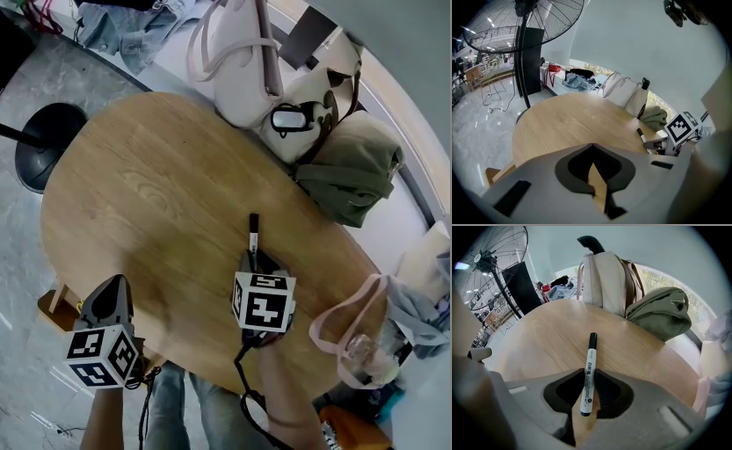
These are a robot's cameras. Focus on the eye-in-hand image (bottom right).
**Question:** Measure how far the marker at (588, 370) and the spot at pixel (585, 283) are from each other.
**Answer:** Roughly 11.4 inches

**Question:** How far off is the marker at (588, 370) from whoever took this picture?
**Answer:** Roughly 4.1 inches

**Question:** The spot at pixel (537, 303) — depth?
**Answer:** Roughly 39.1 inches

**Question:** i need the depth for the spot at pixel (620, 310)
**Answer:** Roughly 8.2 inches

